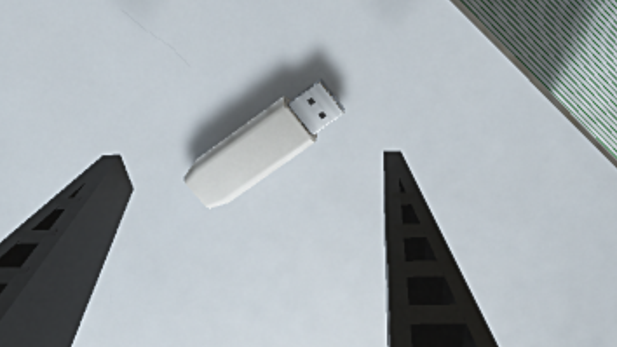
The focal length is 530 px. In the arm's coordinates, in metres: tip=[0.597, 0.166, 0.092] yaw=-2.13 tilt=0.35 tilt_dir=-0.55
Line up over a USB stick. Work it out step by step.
USB stick: at (262, 145)
Where the gripper would land: (272, 138)
Offset right in the picture: about -0.003 m
Offset up in the picture: about -0.002 m
Picture right, in the arm's axes = (cos(yaw), sin(yaw)) = (cos(-2.13), sin(-2.13)) = (-0.531, -0.848)
Picture up, in the arm's axes = (-sin(yaw), cos(yaw)) = (0.848, -0.531)
Move = offset right * picture right + offset up * picture up = -0.003 * (-0.531, -0.848) + (-0.002) * (0.848, -0.531) = (0.000, 0.004) m
New position = tip + move = (0.597, 0.166) + (0.000, 0.004) = (0.597, 0.170) m
Length of the move = sqrt(0.000^2 + 0.004^2) = 0.004 m
Lined up already (within 0.02 m)? 0.004 < 0.02, so yes
